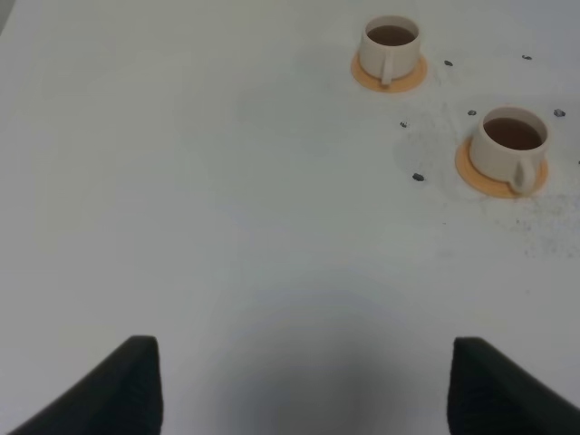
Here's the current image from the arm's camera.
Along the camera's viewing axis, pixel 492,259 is 40 cm out.
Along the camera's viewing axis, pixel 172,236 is 41 cm out.
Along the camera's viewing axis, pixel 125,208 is 43 cm out.
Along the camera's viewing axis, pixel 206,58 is 54 cm out.
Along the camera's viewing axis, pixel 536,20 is 57 cm out.
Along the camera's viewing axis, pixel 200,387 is 35 cm out.
